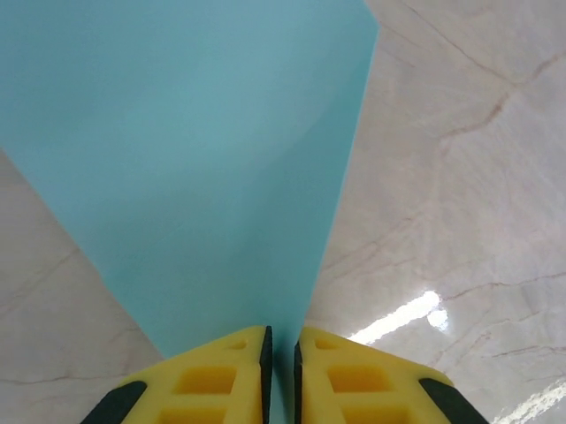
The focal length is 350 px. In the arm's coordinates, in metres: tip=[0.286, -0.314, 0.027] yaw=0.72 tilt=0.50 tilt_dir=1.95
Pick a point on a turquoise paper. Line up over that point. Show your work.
Turquoise paper: at (179, 130)
Where the gripper would land: (280, 344)
Gap right in the picture ≈ -0.026 m
Gap up in the picture ≈ 0.059 m
Picture right, in the arm's axes = (cos(yaw), sin(yaw)) = (cos(0.72), sin(0.72)) = (0.752, 0.659)
Picture up, in the arm's axes = (-sin(yaw), cos(yaw)) = (-0.659, 0.752)
Move = gap right * picture right + gap up * picture up = -0.026 * (0.752, 0.659) + 0.059 * (-0.659, 0.752) = (-0.058, 0.027) m
Goal = tip + move = (0.286, -0.314) + (-0.058, 0.027) = (0.228, -0.287) m
Length of the move = sqrt((-0.058)^2 + 0.027^2) = 0.064 m
Lined up before the move (within 0.02 m)? 0.064 >= 0.02, so no
